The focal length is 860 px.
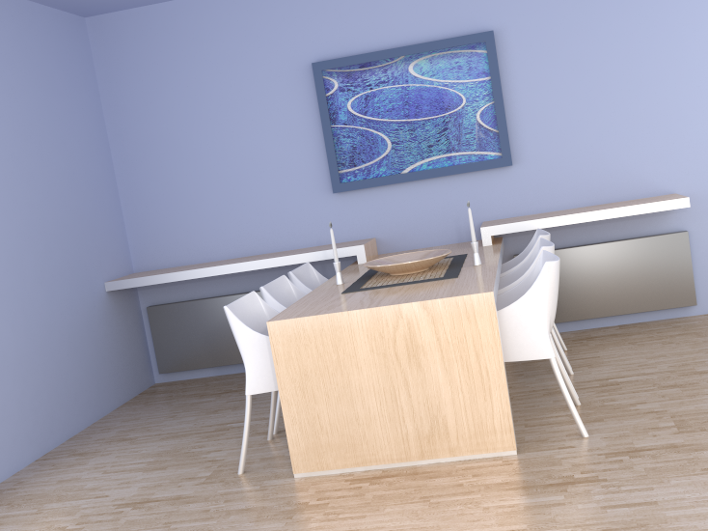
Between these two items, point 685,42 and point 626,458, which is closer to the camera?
point 626,458

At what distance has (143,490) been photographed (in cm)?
406

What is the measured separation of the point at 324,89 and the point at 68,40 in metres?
1.77

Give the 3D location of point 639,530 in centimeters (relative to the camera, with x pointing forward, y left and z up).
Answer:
(276, -94, -87)

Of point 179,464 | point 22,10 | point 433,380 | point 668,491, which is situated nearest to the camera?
point 668,491

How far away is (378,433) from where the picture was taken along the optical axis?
148 inches

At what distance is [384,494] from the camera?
347 centimetres

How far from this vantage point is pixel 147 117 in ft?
20.4

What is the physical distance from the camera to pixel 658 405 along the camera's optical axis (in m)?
3.98

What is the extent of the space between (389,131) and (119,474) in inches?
111

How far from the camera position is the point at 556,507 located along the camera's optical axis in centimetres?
306

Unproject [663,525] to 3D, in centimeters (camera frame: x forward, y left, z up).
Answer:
(276, -102, -86)

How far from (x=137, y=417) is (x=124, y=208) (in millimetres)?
1640

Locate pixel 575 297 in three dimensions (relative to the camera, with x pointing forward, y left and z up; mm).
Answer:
(5740, -1505, -220)

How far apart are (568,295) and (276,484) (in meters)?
2.74

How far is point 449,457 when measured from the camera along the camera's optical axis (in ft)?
12.2

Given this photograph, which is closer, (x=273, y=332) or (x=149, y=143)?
(x=273, y=332)

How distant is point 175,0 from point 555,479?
4366 mm

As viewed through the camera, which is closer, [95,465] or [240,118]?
[95,465]

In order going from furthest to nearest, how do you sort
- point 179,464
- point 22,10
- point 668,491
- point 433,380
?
1. point 22,10
2. point 179,464
3. point 433,380
4. point 668,491

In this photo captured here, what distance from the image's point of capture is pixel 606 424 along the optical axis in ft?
12.6

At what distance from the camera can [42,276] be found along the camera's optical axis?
5246 mm

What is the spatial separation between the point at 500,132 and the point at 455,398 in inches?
101
